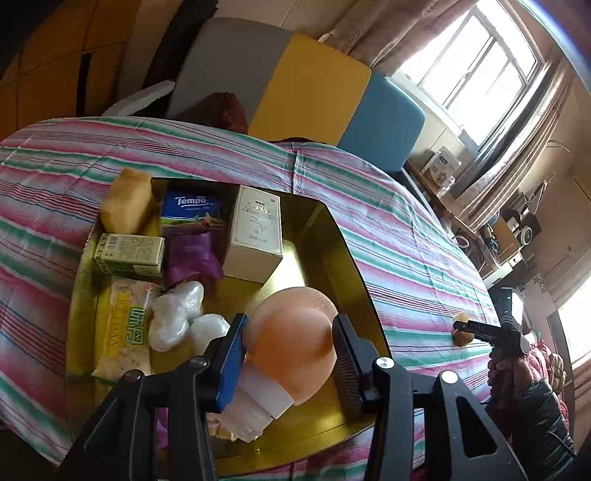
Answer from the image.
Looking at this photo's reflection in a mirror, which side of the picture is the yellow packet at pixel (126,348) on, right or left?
right

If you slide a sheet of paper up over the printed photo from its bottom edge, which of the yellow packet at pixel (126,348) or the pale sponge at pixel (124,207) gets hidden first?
the yellow packet

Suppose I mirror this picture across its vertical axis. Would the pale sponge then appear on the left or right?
right

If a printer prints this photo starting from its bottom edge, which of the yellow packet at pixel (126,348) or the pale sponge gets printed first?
the yellow packet

